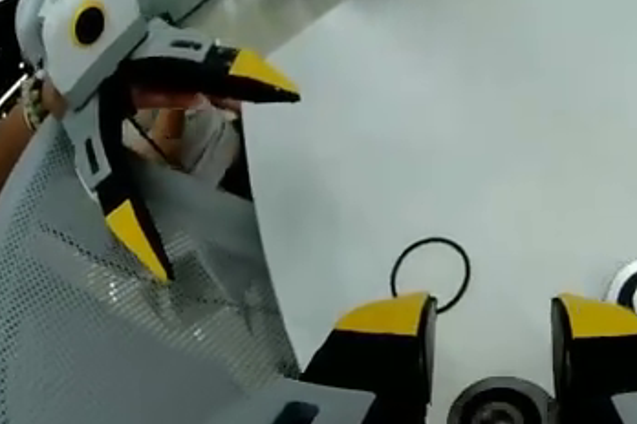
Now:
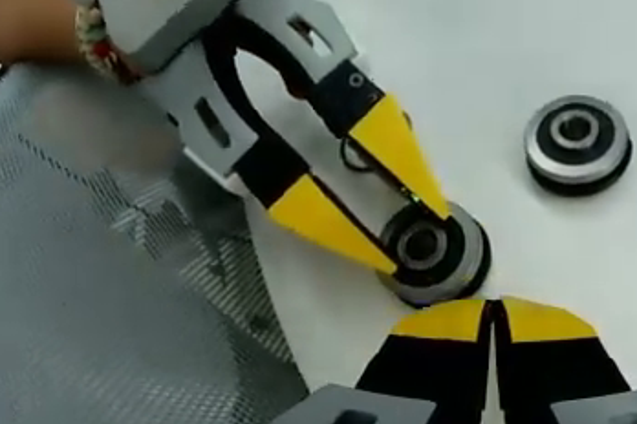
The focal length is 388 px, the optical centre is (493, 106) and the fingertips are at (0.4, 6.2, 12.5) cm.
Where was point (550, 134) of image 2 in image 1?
[633, 304]
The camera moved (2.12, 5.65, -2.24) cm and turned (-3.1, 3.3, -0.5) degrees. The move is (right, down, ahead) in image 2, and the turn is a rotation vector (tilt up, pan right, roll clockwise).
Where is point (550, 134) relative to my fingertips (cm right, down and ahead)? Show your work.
Match in image 1: (633, 304)
Lens distortion: too large to triangulate
Estimated depth ≈ 15.4 cm
Right of the camera = (x - centre x) × depth / focal length = (550 - 493) × 15.4 / 388 = 2.3 cm
Down from the camera = (y - centre y) × depth / focal length = (134 - 106) × 15.4 / 388 = 1.1 cm
From the fingertips = (right, down, depth) - fingertips = (2.3, 1.1, 15.4) - (0.4, 6.2, 12.5) = (1.9, -5.1, 2.9) cm
If I closed now, would that point be between the fingertips? no
